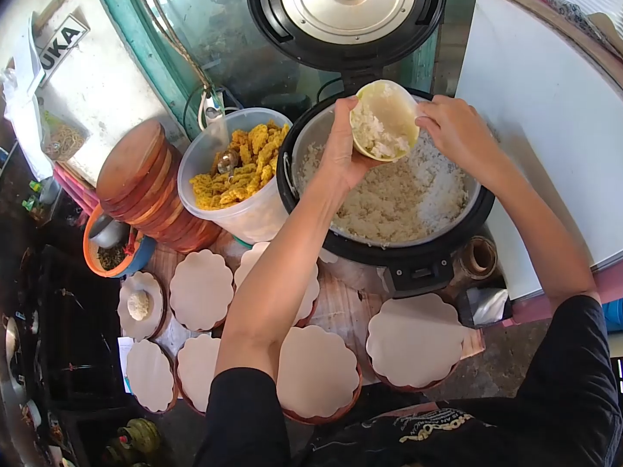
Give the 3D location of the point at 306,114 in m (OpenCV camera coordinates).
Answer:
(-0.014, -0.227, 0.476)

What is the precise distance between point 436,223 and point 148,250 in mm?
890

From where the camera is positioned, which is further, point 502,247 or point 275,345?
point 502,247

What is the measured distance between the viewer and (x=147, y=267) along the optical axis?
2.760ft

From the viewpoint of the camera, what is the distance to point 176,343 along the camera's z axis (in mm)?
716

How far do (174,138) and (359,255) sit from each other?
65.5 cm

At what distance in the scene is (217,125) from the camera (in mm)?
656

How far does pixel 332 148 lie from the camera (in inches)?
12.11

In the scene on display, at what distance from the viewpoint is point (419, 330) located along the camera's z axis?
1.880 feet

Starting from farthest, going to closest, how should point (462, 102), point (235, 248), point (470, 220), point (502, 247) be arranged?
point (235, 248) > point (502, 247) > point (470, 220) > point (462, 102)

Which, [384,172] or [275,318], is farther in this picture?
[384,172]

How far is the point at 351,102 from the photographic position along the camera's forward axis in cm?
29.6

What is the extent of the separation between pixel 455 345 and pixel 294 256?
0.504 m

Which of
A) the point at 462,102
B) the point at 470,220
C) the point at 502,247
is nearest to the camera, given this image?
the point at 462,102

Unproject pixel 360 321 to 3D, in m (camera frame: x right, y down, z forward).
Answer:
(0.121, 0.223, 0.641)

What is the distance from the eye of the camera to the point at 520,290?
438mm

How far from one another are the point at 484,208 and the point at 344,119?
0.249 meters

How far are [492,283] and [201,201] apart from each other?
0.698 meters

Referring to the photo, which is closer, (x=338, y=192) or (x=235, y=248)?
(x=338, y=192)

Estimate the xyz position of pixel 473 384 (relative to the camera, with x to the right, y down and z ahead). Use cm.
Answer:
(84.4, 82.5, 106.4)

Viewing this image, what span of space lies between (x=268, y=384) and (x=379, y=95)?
0.661 meters

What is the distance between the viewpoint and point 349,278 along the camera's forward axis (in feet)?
2.023

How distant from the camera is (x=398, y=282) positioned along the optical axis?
34.1 cm
